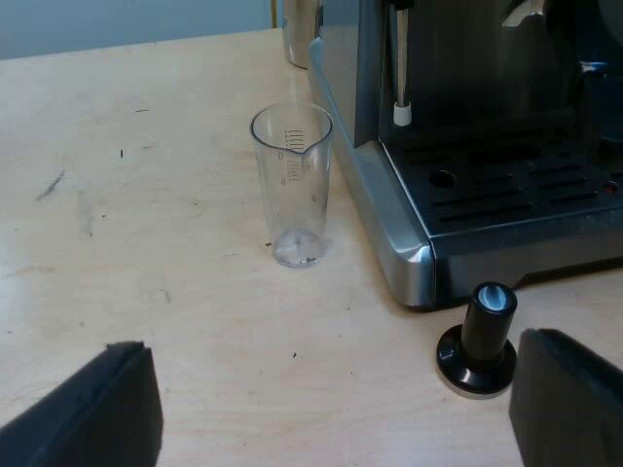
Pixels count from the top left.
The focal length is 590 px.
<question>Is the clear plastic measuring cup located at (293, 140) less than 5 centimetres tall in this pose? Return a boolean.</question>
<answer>false</answer>
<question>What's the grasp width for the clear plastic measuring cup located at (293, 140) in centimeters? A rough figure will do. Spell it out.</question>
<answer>four centimetres</answer>
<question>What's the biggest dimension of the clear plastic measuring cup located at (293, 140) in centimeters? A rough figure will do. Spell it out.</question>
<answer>twelve centimetres</answer>
